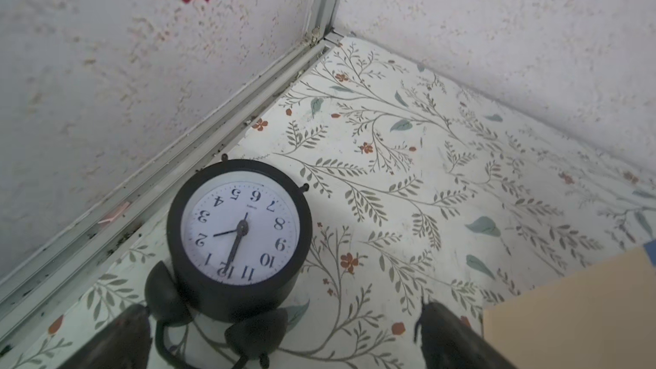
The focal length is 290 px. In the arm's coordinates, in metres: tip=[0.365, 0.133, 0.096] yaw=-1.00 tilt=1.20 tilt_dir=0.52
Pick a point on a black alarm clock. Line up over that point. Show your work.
Black alarm clock: at (238, 234)
Going straight down, the gripper lands at: (264, 366)
Offset right in the picture ≈ -0.021 m
Offset up in the picture ≈ 0.058 m
Picture right, in the arm's axes = (cos(yaw), sin(yaw)) = (cos(-1.00), sin(-1.00)) = (0.540, -0.841)
Picture up, in the arm's axes = (-sin(yaw), cos(yaw)) = (0.841, 0.540)
Move = offset right × picture right + offset up × picture up = -0.021 × (0.540, -0.841) + 0.058 × (0.841, 0.540) = (0.037, 0.049) m
New position = tip + move = (0.365, 0.133) + (0.037, 0.049) = (0.402, 0.182) m
Distance to move = √(0.037² + 0.049²) = 0.061 m
Lined up to begin with (within 0.02 m)? 0.061 ≥ 0.02, so no
